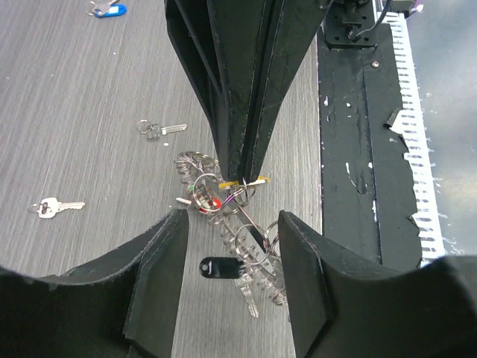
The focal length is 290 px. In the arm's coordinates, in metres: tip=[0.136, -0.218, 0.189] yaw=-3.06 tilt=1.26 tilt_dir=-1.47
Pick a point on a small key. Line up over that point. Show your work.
Small key: at (50, 205)
Going straight down, the gripper lands at: (245, 258)
Offset right in the image: about -0.226 m
Offset up in the image: about 0.062 m
Image right, in the arm's axes = (cos(yaw), sin(yaw)) = (cos(-3.06), sin(-3.06)) = (-0.997, -0.082)
Image up, in the arm's axes = (-sin(yaw), cos(yaw)) = (0.082, -0.997)
Move = offset right * image right + offset up * image up = -0.226 * (-0.997, -0.082) + 0.062 * (0.082, -0.997) = (0.230, -0.043) m
New position = tip + move = (0.136, -0.218) + (0.230, -0.043) = (0.366, -0.261) m
Length of the move = sqrt(0.230^2 + (-0.043)^2) = 0.234 m
Already lined up (within 0.02 m)? 0.234 >= 0.02, so no
